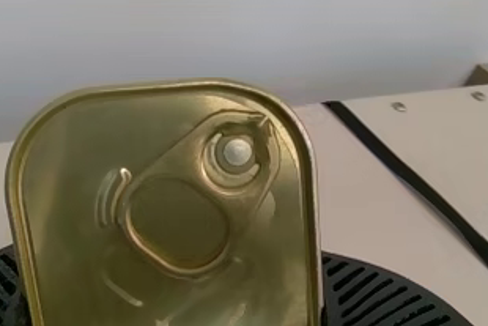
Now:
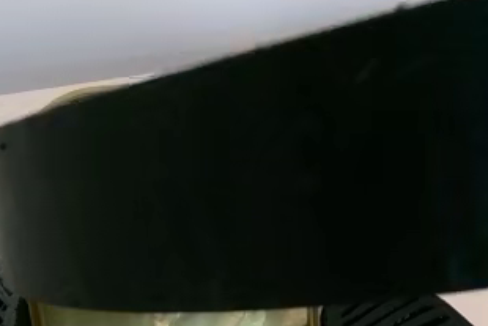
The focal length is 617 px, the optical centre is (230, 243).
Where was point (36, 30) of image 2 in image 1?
[88, 71]
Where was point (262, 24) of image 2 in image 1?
[309, 70]
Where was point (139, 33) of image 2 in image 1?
[188, 76]
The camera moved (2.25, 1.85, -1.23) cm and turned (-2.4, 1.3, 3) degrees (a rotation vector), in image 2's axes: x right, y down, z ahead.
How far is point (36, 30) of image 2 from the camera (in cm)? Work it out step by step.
Same point in image 1: (88, 71)
Lens distortion: small
With the camera's turn undone = (88, 71) rotated by (2.4, -1.3, -3) degrees = (62, 50)
Shift in x = 62 - 36 = 26 px
Pixels from centre = 62 - 230 = -168 px
Depth = (focal length × move right - pixels from centre × move ahead) / shift = (617 × 2.25 - (-168) × (-1.23)) / 26 = (1388.25 - 206.64) / 26 = 1181.61 / 26 = 45.4 cm
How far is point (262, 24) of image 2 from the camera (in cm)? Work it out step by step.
Same point in image 1: (309, 70)
Lens distortion: small
With the camera's turn undone = (309, 70) rotated by (2.4, -1.3, -3) degrees = (286, 39)
Shift in x = 286 - 262 = 24 px
Pixels from centre = 286 - 230 = 56 px
Depth = (focal length × move right - pixels from centre × move ahead) / shift = (617 × 2.25 - 56 × (-1.23)) / 24 = (1388.25 - (-68.88)) / 24 = 1457.13 / 24 = 60.7 cm
